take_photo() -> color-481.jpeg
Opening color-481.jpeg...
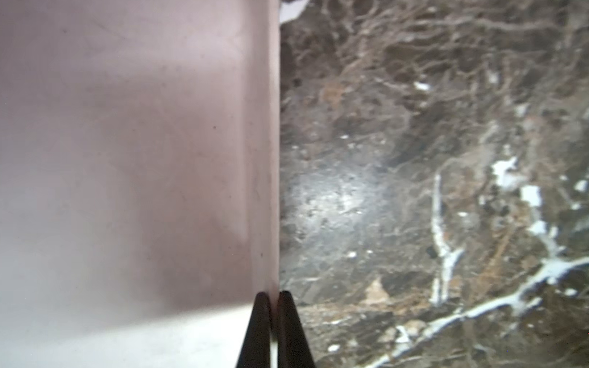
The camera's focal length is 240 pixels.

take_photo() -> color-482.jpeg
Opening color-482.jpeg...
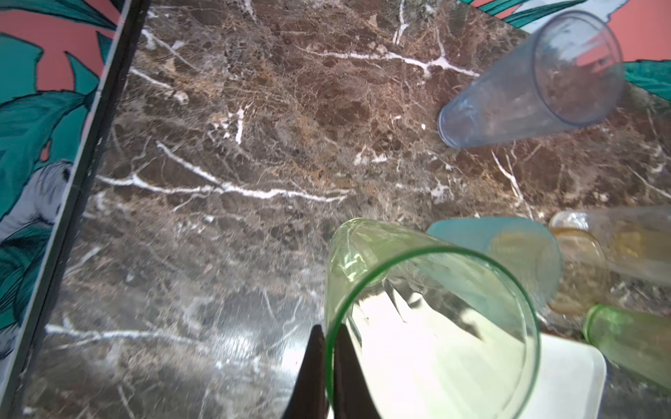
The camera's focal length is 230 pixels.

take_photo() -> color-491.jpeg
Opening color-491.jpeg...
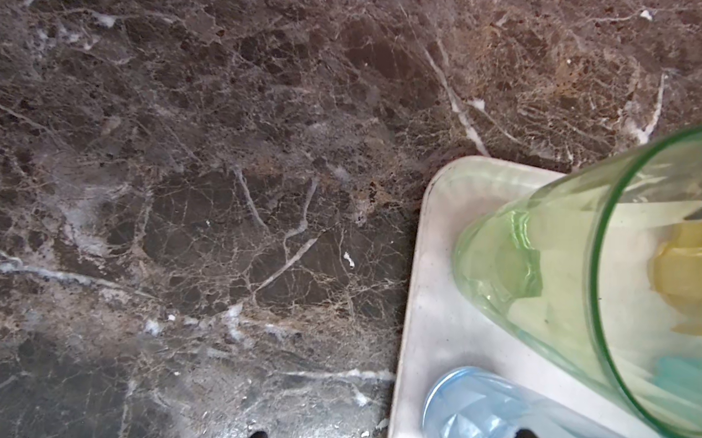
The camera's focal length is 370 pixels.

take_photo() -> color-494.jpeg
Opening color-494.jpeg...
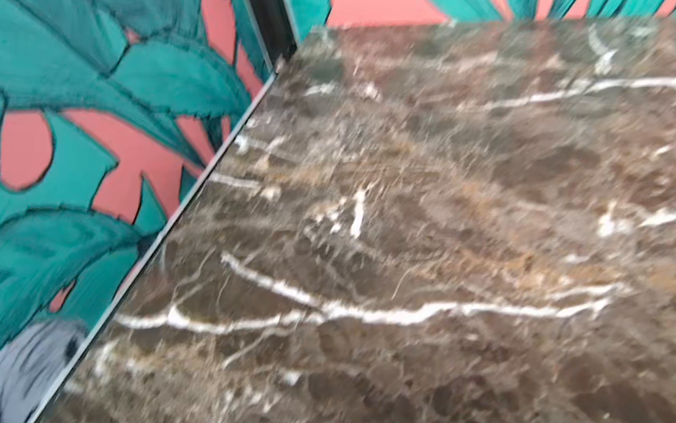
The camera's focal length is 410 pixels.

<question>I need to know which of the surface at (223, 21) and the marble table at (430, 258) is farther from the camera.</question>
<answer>The surface at (223, 21) is more distant.</answer>
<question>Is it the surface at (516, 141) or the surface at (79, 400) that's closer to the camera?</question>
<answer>It looks like the surface at (79, 400) is nearer.</answer>
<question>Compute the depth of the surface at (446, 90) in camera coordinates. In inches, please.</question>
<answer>The surface at (446, 90) sits about 13.6 in away.</answer>
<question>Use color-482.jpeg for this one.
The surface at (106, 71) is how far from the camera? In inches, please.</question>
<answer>Depth: 12.1 in.</answer>
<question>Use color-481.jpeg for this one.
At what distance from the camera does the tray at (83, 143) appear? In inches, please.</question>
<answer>Estimated at 2.9 in.</answer>
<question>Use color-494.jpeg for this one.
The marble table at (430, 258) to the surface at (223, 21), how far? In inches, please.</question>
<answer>Just about 12.9 in.</answer>
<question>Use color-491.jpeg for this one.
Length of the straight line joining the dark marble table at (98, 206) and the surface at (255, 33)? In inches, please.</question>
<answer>Roughly 5.1 in.</answer>
